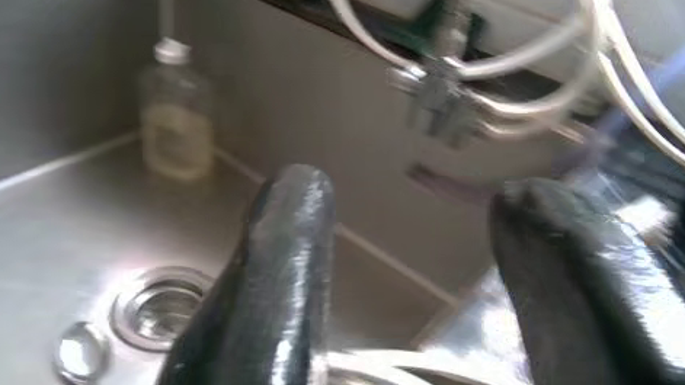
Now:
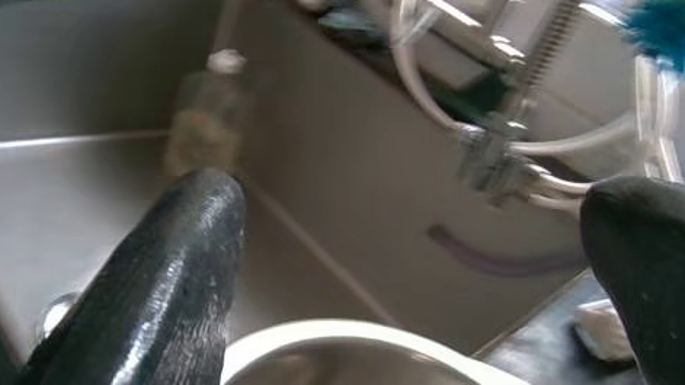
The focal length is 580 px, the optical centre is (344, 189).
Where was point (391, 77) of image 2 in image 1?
[335, 27]
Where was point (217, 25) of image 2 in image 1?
[159, 11]
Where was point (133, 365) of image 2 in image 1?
on the gripper
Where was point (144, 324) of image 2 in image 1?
on the gripper
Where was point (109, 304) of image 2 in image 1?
on the gripper
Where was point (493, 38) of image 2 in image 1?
out of view
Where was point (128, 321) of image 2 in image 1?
on the gripper
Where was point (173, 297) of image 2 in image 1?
on the gripper
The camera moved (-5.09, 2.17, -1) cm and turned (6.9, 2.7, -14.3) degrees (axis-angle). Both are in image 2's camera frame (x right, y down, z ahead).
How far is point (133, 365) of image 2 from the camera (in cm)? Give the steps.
Match in image 1: it moves with the camera, so can't triangulate
Depth by eye ≈ 5.5 cm
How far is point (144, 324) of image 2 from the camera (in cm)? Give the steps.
Match in image 1: it moves with the camera, so can't triangulate
Depth by eye ≈ 5.9 cm
